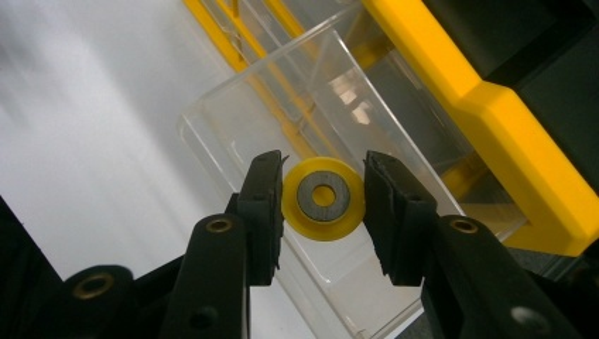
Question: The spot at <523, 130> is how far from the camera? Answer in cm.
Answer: 11.2

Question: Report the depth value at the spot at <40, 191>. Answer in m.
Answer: 0.375

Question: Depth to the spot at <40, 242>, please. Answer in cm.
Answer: 36.9

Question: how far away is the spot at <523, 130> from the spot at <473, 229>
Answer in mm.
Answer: 66

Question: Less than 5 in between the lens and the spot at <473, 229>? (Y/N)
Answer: Y

